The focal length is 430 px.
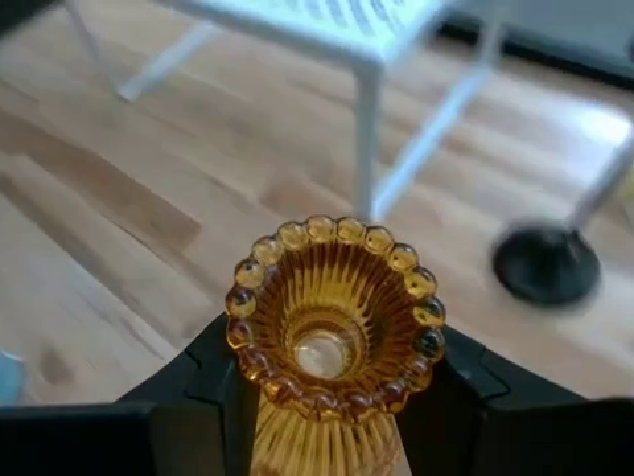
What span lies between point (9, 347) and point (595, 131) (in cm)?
51.3

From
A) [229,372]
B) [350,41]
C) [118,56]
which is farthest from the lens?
[118,56]

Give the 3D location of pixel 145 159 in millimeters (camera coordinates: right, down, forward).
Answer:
(-166, -76, 405)

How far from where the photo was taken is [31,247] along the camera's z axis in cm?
35.9

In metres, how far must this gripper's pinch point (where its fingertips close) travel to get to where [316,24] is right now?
0.19

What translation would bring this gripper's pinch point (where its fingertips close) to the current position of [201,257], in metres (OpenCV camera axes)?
(-0.096, -0.003, 0.233)

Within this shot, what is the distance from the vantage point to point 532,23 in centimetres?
45.3

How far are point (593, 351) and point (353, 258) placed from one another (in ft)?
0.90

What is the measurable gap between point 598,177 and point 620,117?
0.08 metres

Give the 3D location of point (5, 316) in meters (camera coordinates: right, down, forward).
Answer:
(-0.251, 0.063, 0.325)

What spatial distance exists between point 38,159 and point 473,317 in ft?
1.41

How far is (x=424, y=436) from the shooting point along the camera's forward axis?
0.08 metres

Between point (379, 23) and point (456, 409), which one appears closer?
point (456, 409)

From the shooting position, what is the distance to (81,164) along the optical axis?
40.8 centimetres

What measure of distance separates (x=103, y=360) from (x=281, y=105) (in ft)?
0.94

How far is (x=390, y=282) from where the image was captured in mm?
86

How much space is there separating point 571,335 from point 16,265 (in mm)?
434

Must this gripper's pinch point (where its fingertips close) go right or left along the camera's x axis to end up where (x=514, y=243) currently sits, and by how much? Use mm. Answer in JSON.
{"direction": "right", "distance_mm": 142}

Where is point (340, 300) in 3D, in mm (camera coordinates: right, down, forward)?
(5, 13, 93)

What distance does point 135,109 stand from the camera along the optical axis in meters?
0.45

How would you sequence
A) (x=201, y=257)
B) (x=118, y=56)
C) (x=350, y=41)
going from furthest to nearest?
(x=118, y=56) → (x=201, y=257) → (x=350, y=41)

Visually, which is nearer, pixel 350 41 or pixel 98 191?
pixel 350 41

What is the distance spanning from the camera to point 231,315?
78 mm

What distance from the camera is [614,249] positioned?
327 millimetres

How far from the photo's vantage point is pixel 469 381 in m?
0.07

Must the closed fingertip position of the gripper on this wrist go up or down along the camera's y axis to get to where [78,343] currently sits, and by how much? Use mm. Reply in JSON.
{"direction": "down", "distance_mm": 61}
